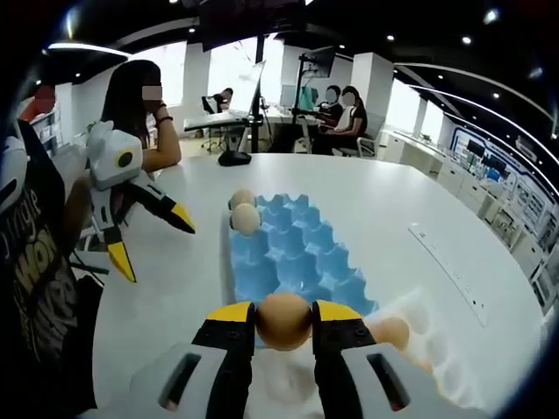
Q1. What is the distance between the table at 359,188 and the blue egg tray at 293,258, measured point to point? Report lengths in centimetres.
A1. 35.4 cm

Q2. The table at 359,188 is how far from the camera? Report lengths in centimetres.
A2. 47.7 cm

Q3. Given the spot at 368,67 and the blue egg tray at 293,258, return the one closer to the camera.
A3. the blue egg tray at 293,258

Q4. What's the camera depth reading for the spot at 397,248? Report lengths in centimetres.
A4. 28.1 cm

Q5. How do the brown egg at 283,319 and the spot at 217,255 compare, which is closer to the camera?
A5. the brown egg at 283,319

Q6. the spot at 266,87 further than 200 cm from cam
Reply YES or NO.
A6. YES

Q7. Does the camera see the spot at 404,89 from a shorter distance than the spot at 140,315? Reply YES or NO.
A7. NO

